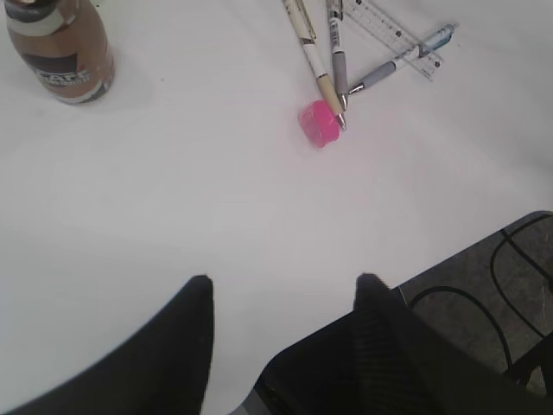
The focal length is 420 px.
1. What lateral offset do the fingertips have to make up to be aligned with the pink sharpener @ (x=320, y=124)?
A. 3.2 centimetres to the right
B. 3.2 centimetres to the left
A
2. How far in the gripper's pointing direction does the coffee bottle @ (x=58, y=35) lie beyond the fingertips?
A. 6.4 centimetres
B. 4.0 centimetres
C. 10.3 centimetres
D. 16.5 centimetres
D
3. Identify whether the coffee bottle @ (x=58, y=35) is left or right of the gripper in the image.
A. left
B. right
A
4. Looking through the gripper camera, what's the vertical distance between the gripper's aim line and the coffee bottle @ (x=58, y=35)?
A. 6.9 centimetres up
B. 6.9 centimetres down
A
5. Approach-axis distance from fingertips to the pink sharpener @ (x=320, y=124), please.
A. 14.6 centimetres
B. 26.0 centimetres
B
